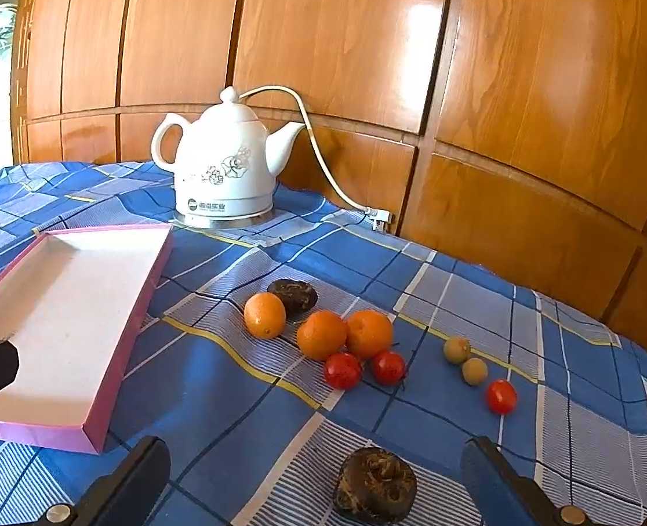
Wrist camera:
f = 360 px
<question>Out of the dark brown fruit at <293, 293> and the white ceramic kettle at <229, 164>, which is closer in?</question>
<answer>I'd say the dark brown fruit.</answer>
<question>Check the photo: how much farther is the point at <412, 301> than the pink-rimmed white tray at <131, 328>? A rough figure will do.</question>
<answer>The point at <412, 301> sits 14 centimetres further back.</answer>
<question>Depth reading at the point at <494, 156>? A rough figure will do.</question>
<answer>About 47 centimetres.</answer>
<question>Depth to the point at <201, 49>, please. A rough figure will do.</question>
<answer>It's 61 centimetres away.</answer>
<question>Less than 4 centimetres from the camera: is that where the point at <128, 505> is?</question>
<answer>No</answer>
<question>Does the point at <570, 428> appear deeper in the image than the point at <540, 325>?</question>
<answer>No</answer>
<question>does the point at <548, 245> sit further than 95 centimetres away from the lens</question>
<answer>No</answer>
